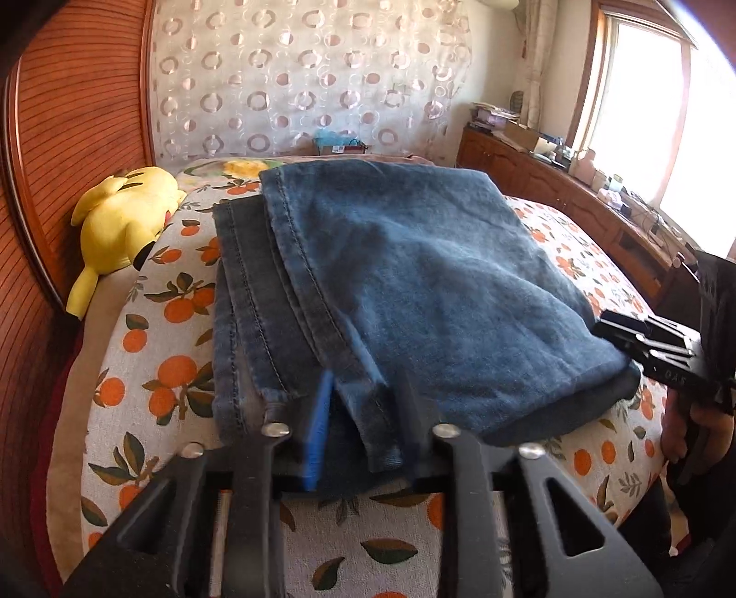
### How much distance separates the camera from the spot at column 217, row 216, in mm?
178 mm.

### Estimate the camera's range to the spot at column 287, row 457. Measure in mm.
68 mm.

### What depth would a depth sensor at the camera report for the spot at column 261, row 80, in mm?
1254 mm.

### If I'm looking through this camera, how far away is the spot at column 239, row 123, in mm?
1418 mm.

